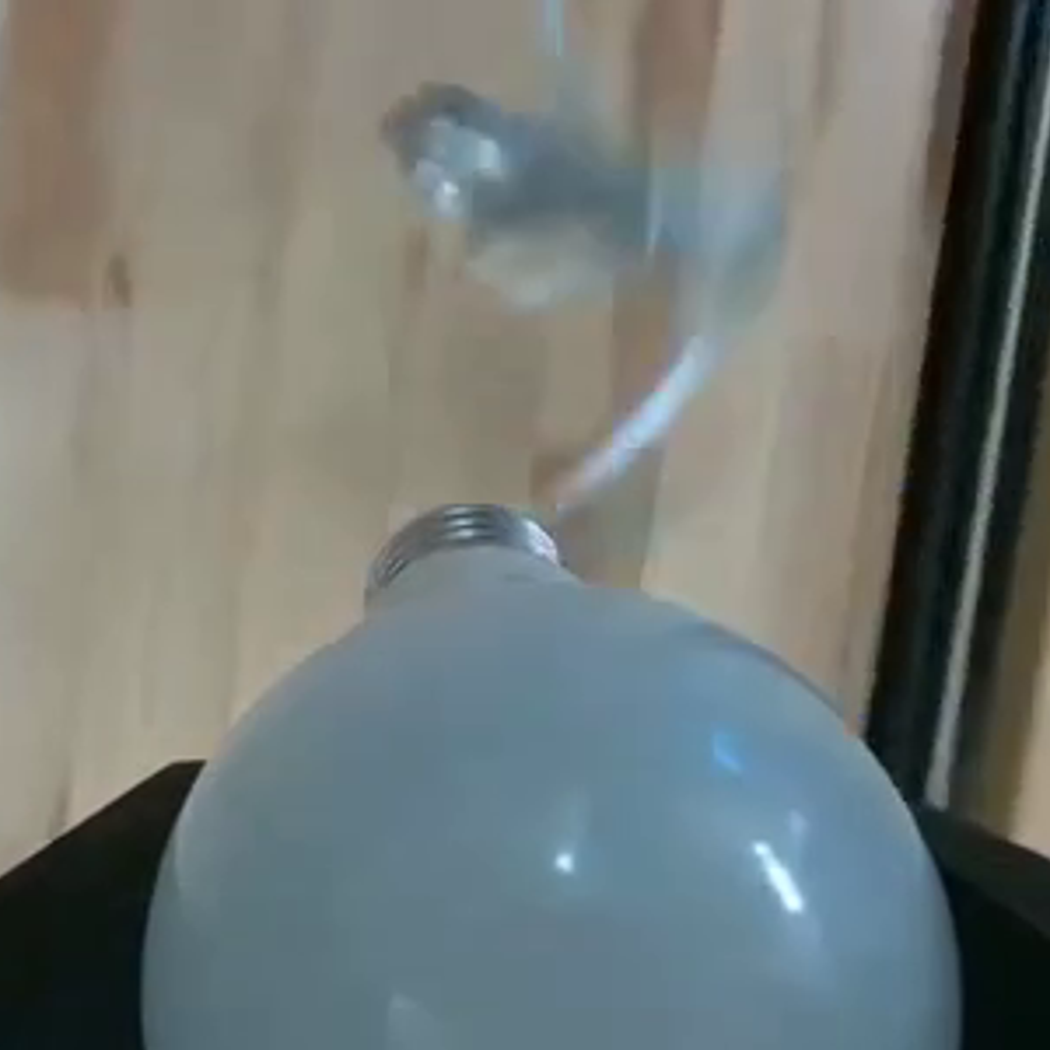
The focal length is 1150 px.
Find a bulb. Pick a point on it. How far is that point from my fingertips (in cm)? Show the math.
Where the fingertips would meet: pixel (550, 820), depth ≈ 10.9 cm
Bulb: pixel (551, 967), depth ≈ 7.0 cm
Ahead = object depth - fingertip depth = 7.0 - 10.9 = -3.9 cm
Right of the fingertips ≈ -0.4 cm
Down from the fingertips ≈ 0.2 cm
Straight-line distance = sqrt(ahead^2 + right^2 + down^2) = sqrt((-3.9)^2 + (-0.4)^2 + 0.2^2) = 3.9 cm
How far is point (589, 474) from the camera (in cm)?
40.6
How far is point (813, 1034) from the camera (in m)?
0.071
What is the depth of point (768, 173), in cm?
41.8
